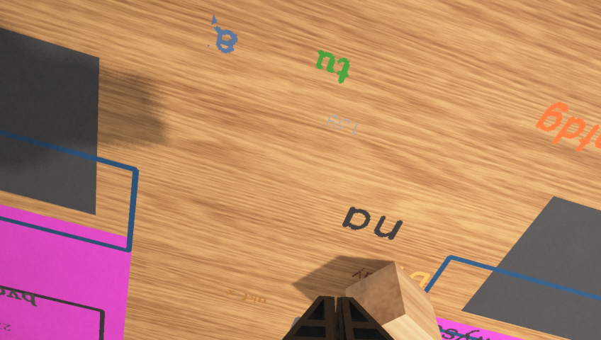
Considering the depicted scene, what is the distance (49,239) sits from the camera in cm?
20.7

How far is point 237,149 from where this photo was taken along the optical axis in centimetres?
17.1

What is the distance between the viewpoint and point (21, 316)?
0.243m

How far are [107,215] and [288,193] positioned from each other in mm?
95

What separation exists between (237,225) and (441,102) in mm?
112

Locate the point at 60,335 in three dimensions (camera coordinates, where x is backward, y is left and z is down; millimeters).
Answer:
(-251, 157, 108)

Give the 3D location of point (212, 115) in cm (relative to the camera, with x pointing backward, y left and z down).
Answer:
(-16.3, 3.7, -2.3)

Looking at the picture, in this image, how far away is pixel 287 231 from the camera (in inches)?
7.66

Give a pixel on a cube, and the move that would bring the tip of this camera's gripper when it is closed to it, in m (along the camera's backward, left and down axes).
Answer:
(397,304), offset (-0.070, -0.036, 0.024)

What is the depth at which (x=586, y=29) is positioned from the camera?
138 mm

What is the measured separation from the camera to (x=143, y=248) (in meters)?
0.206

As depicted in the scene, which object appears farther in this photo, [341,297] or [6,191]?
[6,191]

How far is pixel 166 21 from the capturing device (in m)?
0.145

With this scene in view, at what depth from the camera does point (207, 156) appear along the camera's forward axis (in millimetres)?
174

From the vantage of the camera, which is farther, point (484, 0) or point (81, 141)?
point (81, 141)

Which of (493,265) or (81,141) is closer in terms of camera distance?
(81,141)

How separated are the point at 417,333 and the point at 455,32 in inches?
5.23

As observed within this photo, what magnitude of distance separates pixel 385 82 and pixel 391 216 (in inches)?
2.65
